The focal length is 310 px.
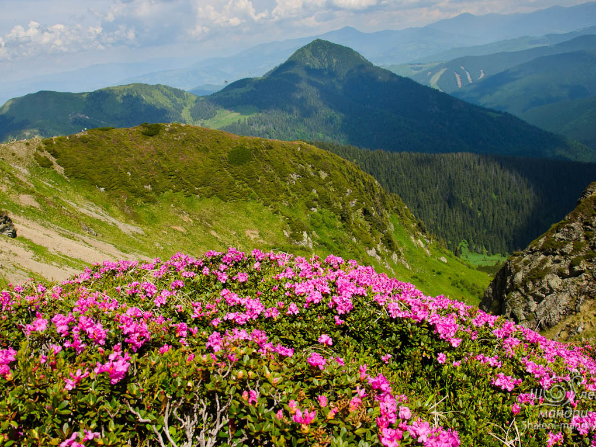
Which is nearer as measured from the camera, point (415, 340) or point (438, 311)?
point (415, 340)

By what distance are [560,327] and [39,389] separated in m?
48.2

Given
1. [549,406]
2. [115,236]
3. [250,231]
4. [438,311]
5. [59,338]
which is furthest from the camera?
[250,231]

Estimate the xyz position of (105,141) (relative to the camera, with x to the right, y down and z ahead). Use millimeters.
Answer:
(-37920, -16077, 60877)

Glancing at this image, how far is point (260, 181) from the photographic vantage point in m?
66.8

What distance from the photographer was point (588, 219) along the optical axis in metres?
47.3

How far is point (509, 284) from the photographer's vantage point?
50.3m

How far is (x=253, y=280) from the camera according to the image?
10.7m

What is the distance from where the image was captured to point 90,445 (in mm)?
3974

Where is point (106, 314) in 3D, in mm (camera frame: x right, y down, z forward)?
(-4314, 2032, 6947)

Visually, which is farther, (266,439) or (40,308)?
(40,308)

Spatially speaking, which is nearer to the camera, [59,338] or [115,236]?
[59,338]

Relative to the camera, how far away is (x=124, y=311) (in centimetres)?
739

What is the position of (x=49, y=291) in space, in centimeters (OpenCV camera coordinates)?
(-740, 202, 917)

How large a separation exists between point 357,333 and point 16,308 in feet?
27.9

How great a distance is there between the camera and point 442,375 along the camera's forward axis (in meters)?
7.76

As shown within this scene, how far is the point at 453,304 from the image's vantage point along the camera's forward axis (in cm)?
1070

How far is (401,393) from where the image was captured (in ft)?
23.3

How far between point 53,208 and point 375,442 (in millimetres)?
48374

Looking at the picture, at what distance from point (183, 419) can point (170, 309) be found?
379cm

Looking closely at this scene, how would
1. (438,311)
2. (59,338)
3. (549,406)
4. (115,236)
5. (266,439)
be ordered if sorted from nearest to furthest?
(266,439), (59,338), (549,406), (438,311), (115,236)

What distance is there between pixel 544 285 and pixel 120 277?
171 ft

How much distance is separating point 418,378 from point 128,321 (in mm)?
6690
